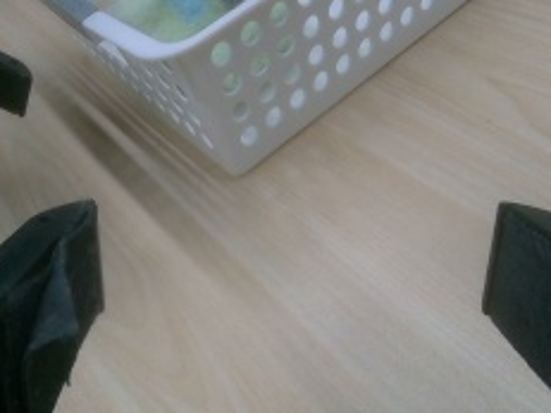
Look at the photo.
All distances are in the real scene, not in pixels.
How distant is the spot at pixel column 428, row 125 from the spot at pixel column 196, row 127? 107 mm.
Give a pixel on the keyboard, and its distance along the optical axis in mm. Not visible.
